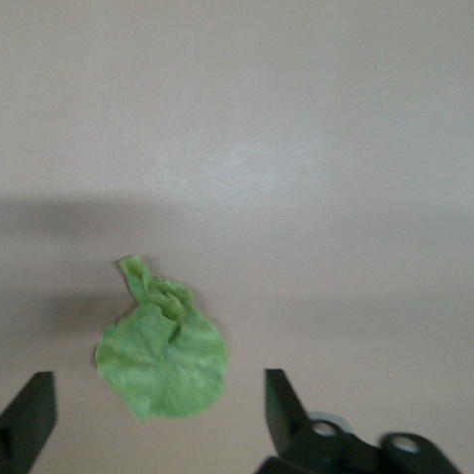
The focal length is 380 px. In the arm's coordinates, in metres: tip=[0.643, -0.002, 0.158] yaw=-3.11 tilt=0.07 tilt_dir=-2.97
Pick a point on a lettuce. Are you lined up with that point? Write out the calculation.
Lettuce: at (161, 354)
Going straight down, the gripper lands at: (158, 292)
Error right in the image: about 0.001 m
Error up in the image: about -0.052 m
Image right, in the arm's axes = (cos(yaw), sin(yaw)) = (cos(-3.11), sin(-3.11)) = (-1.000, -0.032)
Image up, in the arm's axes = (-sin(yaw), cos(yaw)) = (0.032, -1.000)
Move = error right * image right + error up * image up = 0.001 * (-1.000, -0.032) + (-0.052) * (0.032, -1.000) = (-0.003, 0.052) m
Target = tip + move = (0.643, -0.002) + (-0.003, 0.052) = (0.640, 0.050) m
Distance to move = sqrt((-0.003)^2 + 0.052^2) = 0.052 m
Lined up (within 0.02 m)? 0.052 >= 0.02, so no
